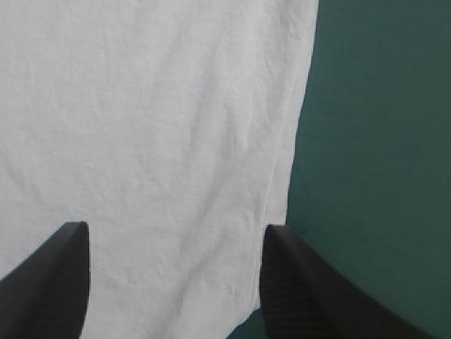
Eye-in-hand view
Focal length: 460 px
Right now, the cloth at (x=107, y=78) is 20 centimeters from the gripper tips.
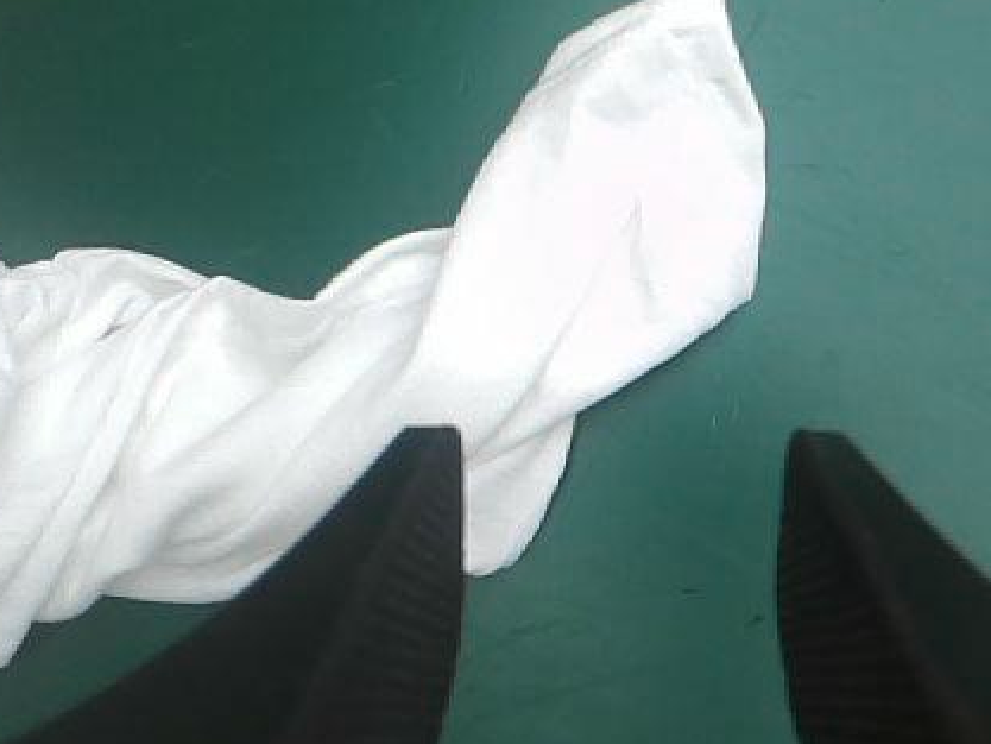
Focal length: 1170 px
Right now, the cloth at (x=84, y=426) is 24 centimeters from the gripper tips.
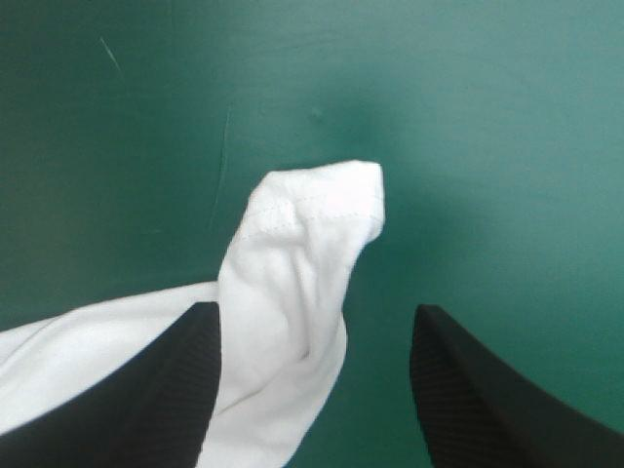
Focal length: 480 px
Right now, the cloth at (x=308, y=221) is 4 centimeters from the gripper tips.
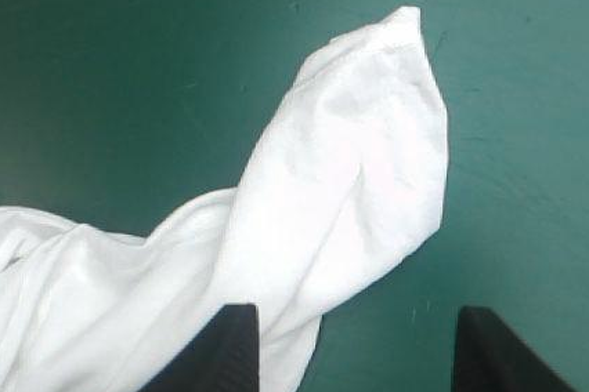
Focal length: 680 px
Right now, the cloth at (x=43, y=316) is 22 centimeters from the gripper tips.
